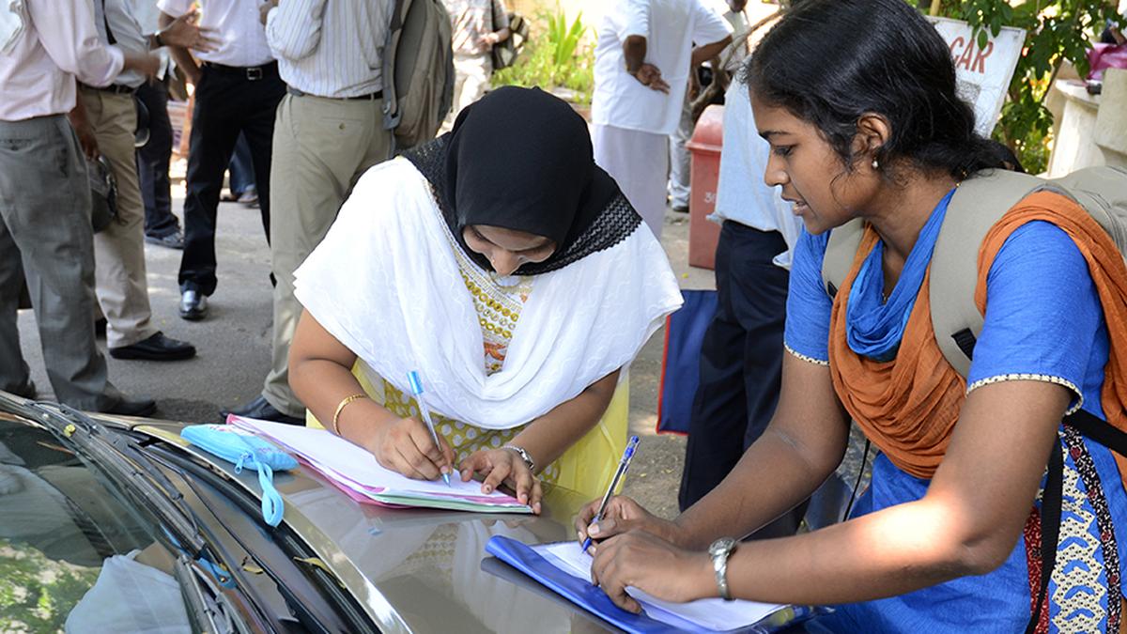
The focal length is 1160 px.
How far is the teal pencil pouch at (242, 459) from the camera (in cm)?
192.5
